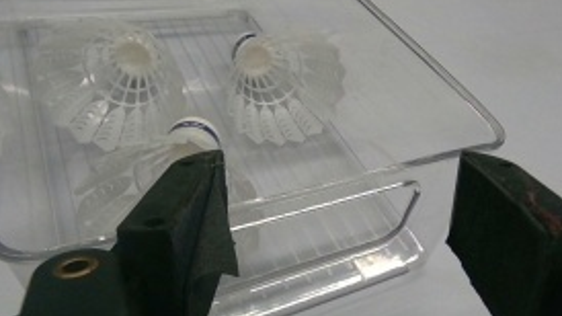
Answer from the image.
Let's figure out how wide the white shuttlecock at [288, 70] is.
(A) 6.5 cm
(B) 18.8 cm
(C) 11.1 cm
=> A
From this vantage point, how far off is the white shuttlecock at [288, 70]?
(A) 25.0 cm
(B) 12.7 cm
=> A
